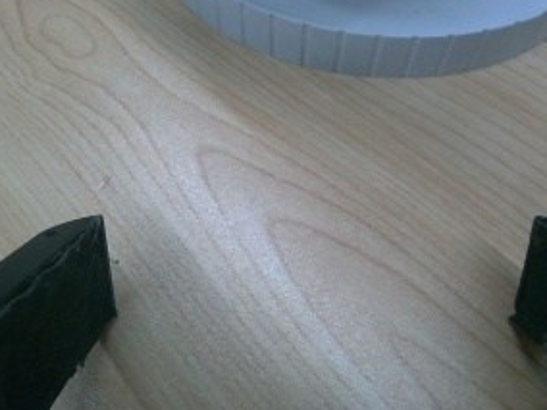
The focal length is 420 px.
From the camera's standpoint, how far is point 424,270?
0.325 ft

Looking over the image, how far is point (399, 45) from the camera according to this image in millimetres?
116

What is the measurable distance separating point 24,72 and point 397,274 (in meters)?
0.125

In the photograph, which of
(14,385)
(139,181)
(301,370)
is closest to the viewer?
(14,385)

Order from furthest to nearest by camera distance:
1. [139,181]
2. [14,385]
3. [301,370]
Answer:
[139,181], [301,370], [14,385]

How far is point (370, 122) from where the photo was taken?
119 millimetres

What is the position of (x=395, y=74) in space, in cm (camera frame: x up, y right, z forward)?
(3.9, 3.7, 12.5)

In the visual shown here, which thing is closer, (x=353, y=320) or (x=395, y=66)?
(x=353, y=320)

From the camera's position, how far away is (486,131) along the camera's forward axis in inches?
4.61

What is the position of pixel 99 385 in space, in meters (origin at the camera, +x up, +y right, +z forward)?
(-0.038, -0.037, 0.088)

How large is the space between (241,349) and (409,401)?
37 mm

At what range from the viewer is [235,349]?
3.60 inches

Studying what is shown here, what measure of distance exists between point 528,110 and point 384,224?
0.059 m

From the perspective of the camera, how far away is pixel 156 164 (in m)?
0.113

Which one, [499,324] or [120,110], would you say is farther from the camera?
[120,110]

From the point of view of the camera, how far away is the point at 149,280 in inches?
3.89

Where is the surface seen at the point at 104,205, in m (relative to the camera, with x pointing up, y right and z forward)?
(0.000, -0.043, 0.108)

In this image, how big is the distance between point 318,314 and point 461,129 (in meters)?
0.067

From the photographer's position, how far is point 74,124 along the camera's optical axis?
0.120 metres

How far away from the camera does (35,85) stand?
0.127m

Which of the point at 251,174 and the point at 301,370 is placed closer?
the point at 301,370

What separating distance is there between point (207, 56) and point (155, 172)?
4.4 cm

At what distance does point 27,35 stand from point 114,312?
0.100 m
